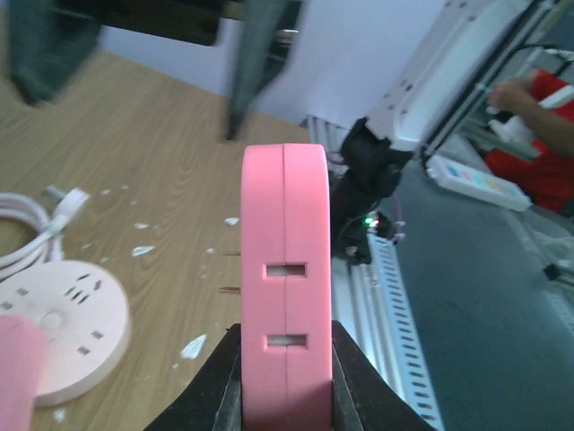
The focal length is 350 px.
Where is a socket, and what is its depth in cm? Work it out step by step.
Pixel: (70, 298)
Edges: (45, 263), (95, 385)
Size in the image = √((95 − 45)² + (385 − 263)²) = 132 px
Physical size ≈ 10.2 cm
Depth = focal length × physical size ÷ size in the image = 350 × 10.2 ÷ 132 = 27.0 cm
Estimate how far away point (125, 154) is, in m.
0.456
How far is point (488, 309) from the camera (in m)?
0.536
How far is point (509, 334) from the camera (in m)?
0.514
